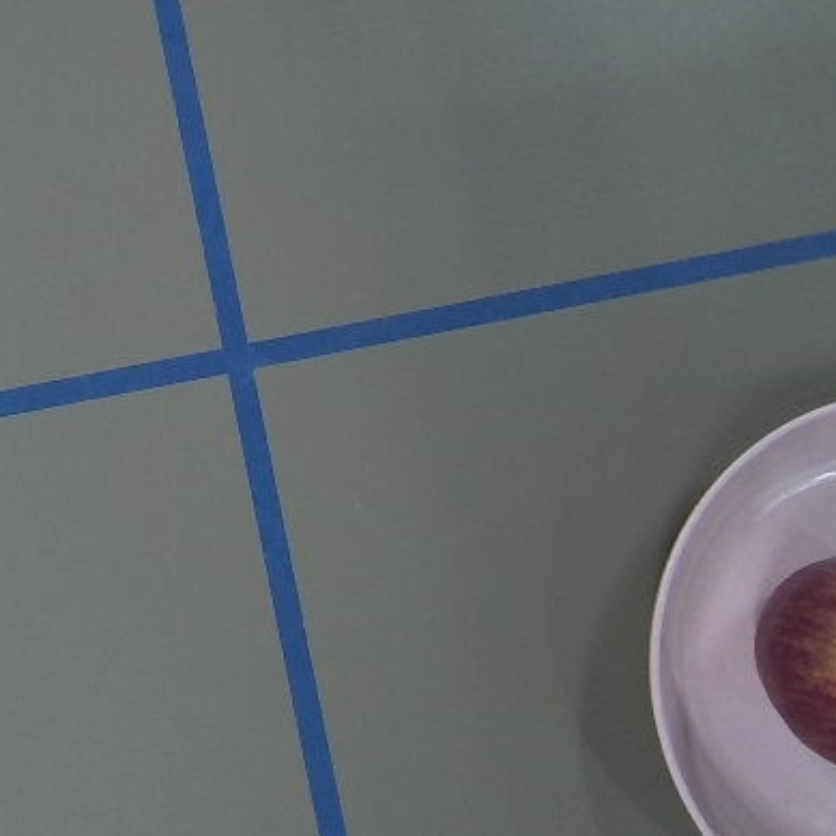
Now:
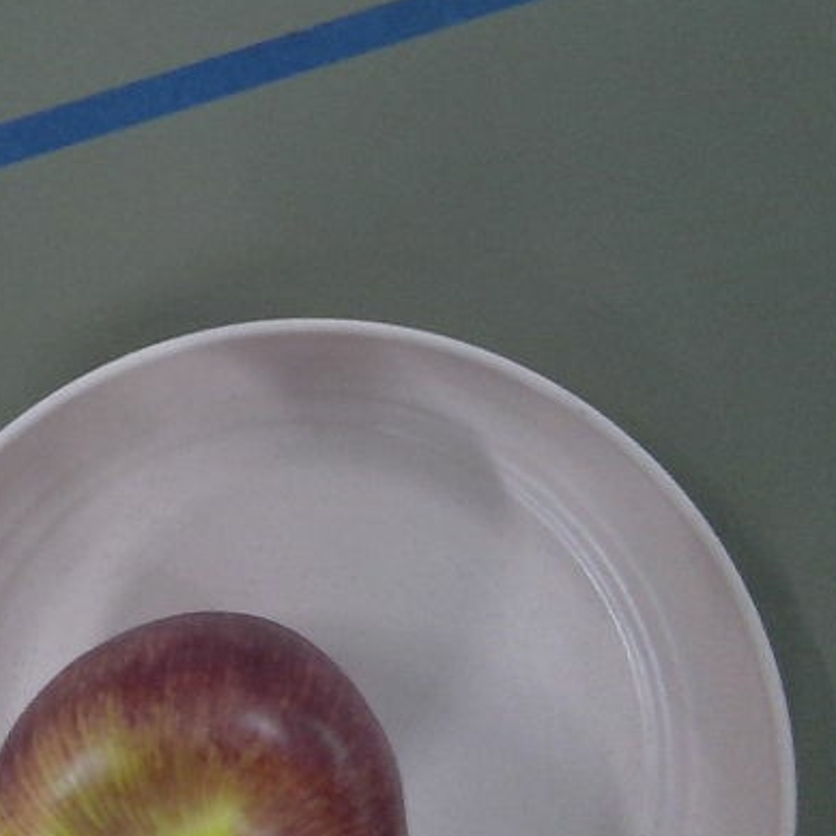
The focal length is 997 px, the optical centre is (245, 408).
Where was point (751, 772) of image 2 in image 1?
out of view
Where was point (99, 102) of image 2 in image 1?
[780, 248]
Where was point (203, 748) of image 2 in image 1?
out of view
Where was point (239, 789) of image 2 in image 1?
out of view
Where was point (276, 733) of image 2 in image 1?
out of view
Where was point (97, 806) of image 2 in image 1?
out of view
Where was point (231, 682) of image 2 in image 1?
out of view
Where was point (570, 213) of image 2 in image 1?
out of view
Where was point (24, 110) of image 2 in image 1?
[736, 248]
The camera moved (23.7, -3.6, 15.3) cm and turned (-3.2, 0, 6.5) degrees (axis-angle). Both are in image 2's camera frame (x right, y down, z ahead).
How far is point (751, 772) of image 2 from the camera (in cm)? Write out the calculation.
In image 1: out of view, so can't triangulate
Depth by eye ≈ 21.2 cm
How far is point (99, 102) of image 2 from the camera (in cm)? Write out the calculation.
In image 1: (780, 248)
Lens distortion: small
With the camera's turn undone = (780, 248) rotated by (3.2, 0, -6.5) degrees = (762, 130)
Parallax in x = 762 - 99 = 663 px
Pixels from centre = 762 - 245 = 517 px
Depth = (focal length · move right - pixels from centre · move ahead) / parallax = (997 · 23.7 - 517 · 15.3) / 663 = (23628.9 - 7910.1) / 663 = 15718.8 / 663 = 23.7 cm
